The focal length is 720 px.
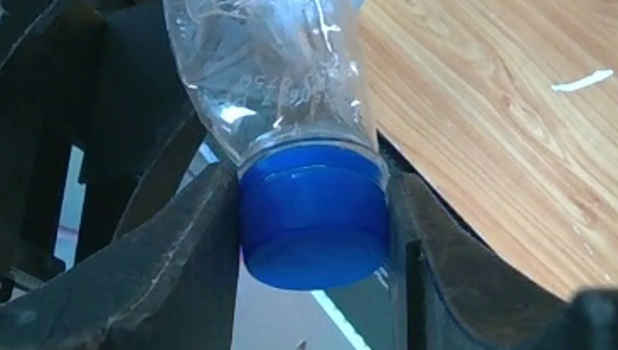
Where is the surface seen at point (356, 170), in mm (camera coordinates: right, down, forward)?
(9, -1, 137)

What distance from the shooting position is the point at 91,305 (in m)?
0.081

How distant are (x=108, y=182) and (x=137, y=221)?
0.016 metres

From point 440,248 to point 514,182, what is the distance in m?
0.313

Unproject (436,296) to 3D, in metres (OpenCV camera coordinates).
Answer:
(0.014, 0.013, 0.081)

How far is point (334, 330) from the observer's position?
517mm

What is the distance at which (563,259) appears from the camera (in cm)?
38.4

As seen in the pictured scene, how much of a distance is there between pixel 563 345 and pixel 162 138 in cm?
18.1

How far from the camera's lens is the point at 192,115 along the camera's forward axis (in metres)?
0.210

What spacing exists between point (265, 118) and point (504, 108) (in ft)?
0.887

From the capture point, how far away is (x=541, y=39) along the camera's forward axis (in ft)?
1.204

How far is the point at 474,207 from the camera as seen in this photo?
41.8 centimetres

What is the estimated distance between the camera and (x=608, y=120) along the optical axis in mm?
351

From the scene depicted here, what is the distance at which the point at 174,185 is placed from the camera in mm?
216

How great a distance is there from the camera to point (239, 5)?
0.155 m

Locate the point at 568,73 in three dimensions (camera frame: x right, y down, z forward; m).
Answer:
(0.133, -0.052, 0.360)

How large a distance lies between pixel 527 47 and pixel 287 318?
0.282 m

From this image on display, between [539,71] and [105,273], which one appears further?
[539,71]

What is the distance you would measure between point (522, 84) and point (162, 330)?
32.6 centimetres
